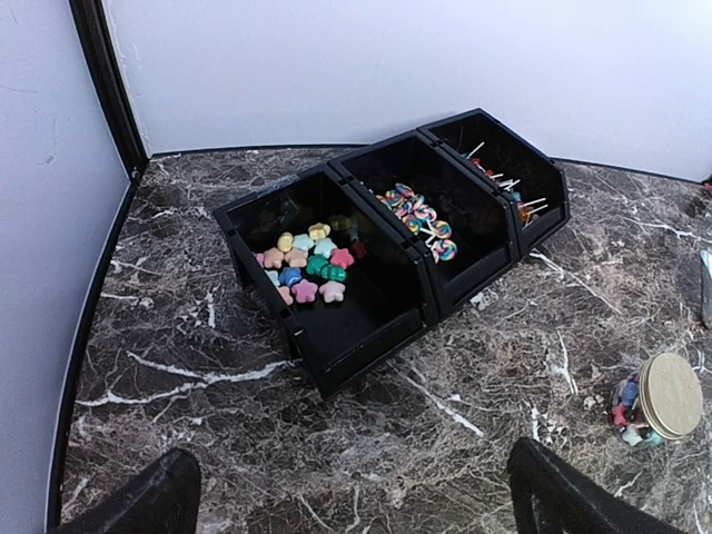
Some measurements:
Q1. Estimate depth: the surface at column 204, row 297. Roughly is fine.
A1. About 0.36 meters

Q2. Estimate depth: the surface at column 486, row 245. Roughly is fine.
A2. About 0.39 meters

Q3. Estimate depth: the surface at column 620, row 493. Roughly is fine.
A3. About 0.25 meters

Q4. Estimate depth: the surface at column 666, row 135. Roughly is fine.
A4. About 0.51 meters

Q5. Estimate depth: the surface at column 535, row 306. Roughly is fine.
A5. About 0.37 meters

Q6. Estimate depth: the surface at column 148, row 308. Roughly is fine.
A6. About 0.34 meters

